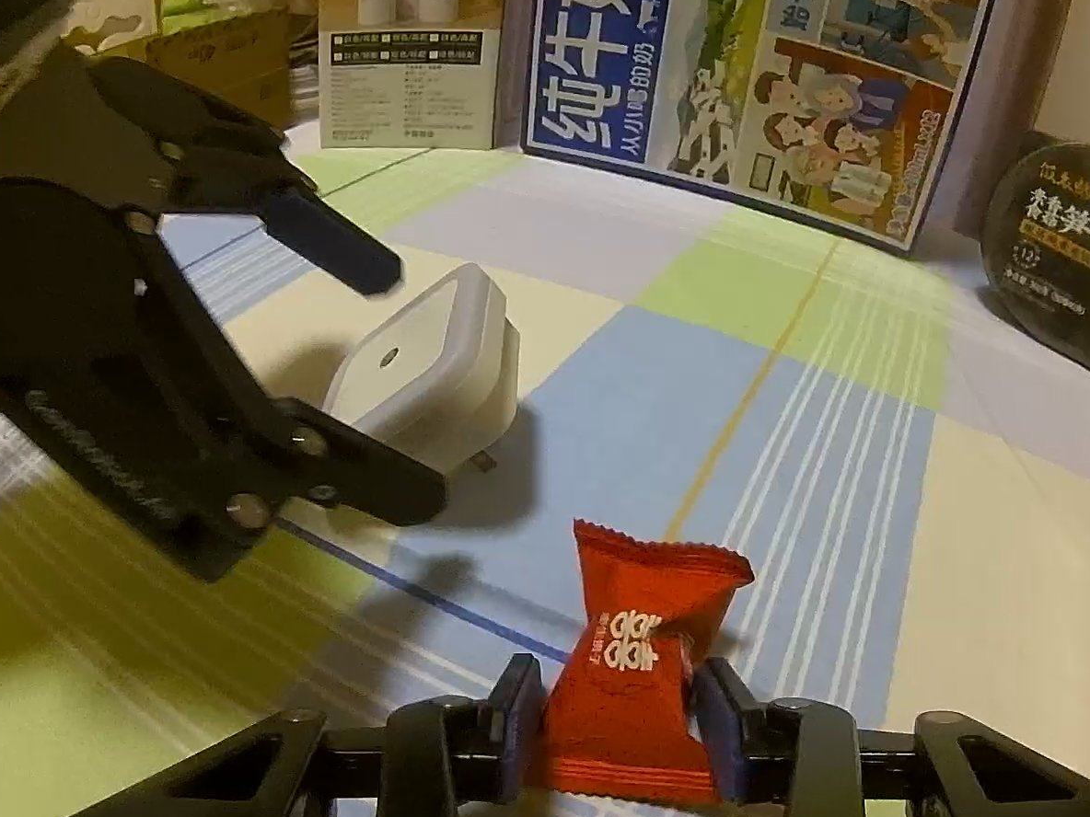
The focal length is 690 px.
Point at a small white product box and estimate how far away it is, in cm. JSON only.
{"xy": [414, 28], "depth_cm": 36.8}
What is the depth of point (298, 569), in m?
0.18
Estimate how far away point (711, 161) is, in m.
0.40
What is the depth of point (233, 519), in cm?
11.8
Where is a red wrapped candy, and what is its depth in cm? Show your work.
Position in the image: (631, 673)
Edges: (626, 799), (664, 543)
Size in the image = sqrt((664 - 626)^2 + (799 - 543)^2) = 259 px
Real size ≈ 6.0 cm
Distance from the camera = focal length * real size / size in the image = 690 * 6.0 / 259 = 16.0 cm
